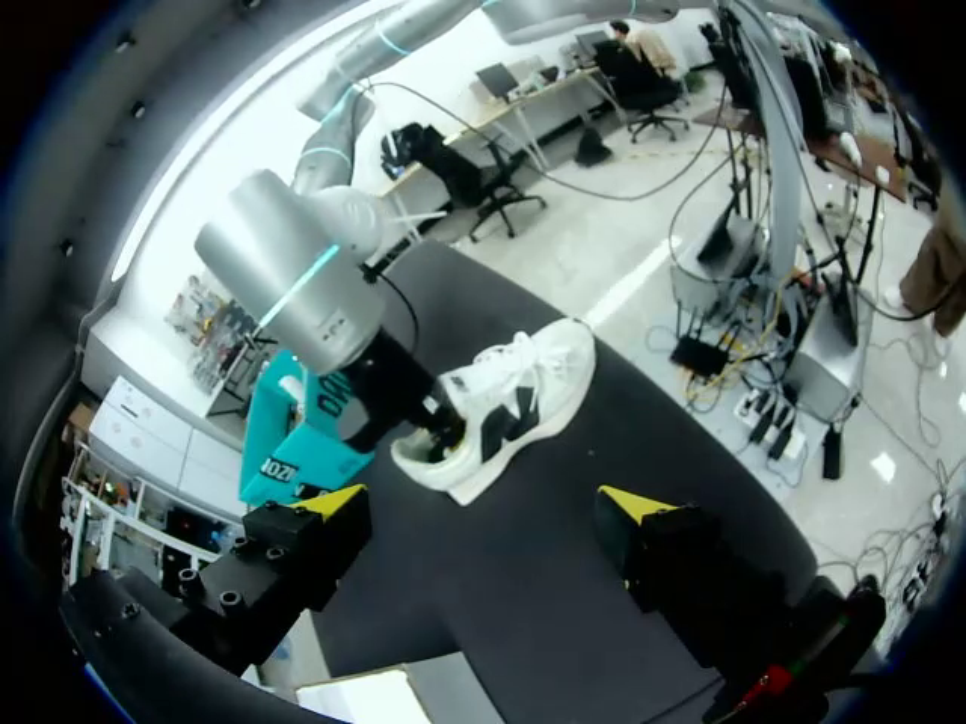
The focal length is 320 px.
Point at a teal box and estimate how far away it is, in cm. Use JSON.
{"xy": [287, 466], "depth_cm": 46.3}
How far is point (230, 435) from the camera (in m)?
2.659
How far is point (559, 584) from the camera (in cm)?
28.2
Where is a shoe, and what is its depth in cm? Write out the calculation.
Position in the image: (521, 391)
Opposite edges: (410, 476), (591, 333)
Size in the image = sqrt((591 - 410)^2 + (476 - 333)^2) = 231 px
True size: about 28.3 cm
Distance = focal length * true size / size in the image = 320 * 28.3 / 231 = 39.2 cm
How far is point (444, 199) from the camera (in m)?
2.998
